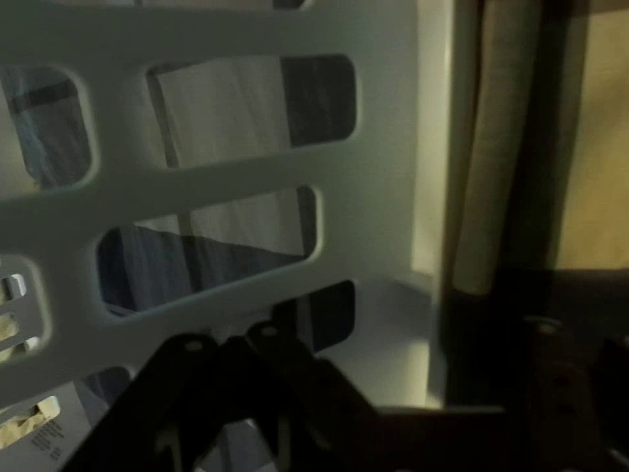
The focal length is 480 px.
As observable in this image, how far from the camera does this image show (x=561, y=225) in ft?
0.475

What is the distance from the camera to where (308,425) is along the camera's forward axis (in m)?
0.086

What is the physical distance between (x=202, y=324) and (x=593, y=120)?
0.118 m

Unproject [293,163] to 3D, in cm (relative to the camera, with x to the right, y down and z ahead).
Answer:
(-0.6, -1.9, 12.5)

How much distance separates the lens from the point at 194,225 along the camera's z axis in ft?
0.788

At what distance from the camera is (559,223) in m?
0.145

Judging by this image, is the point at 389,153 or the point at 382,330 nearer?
the point at 389,153

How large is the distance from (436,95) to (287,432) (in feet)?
0.315

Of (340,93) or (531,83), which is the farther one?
(340,93)

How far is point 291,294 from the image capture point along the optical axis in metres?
0.140

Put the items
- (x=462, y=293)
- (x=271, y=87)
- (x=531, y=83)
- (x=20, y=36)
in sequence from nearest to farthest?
(x=20, y=36), (x=531, y=83), (x=462, y=293), (x=271, y=87)

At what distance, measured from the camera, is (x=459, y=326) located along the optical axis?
0.155 meters

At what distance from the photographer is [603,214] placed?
5.59 inches

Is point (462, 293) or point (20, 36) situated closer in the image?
point (20, 36)

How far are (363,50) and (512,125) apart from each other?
45mm

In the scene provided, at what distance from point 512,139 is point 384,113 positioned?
0.035 metres

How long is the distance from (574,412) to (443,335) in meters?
0.068

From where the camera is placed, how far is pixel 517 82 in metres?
0.129

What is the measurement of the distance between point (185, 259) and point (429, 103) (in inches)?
6.40

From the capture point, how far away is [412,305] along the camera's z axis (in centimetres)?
16.0

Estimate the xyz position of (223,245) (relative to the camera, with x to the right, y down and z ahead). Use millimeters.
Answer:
(-44, 5, 228)

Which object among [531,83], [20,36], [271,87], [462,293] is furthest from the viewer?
[271,87]

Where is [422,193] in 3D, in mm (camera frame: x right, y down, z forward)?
(33, -13, 149)
